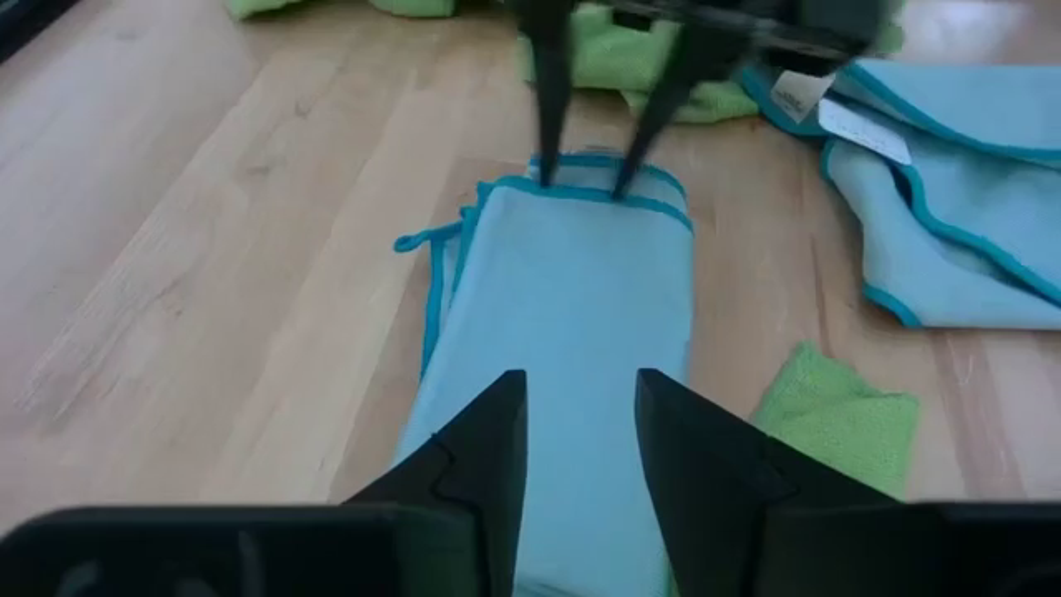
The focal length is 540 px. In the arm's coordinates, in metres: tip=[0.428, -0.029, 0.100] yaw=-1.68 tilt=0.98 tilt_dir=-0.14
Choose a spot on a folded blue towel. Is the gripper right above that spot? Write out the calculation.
Folded blue towel: pixel (564, 315)
Spot straight below the gripper: (555, 508)
Offset right in the picture: about 0.004 m
Offset up in the picture: about 0.072 m
Picture right, in the arm's axes = (cos(yaw), sin(yaw)) = (cos(-1.68), sin(-1.68)) = (-0.109, -0.994)
Picture up, in the arm's axes = (-sin(yaw), cos(yaw)) = (0.994, -0.109)
Move = offset right * picture right + offset up * picture up = 0.004 * (-0.109, -0.994) + 0.072 * (0.994, -0.109) = (0.071, -0.012) m
Target = tip + move = (0.428, -0.029) + (0.071, -0.012) = (0.499, -0.041) m
Distance to move = sqrt(0.071^2 + (-0.012)^2) = 0.072 m
Lined up (within 0.02 m)? 0.072 >= 0.02, so no
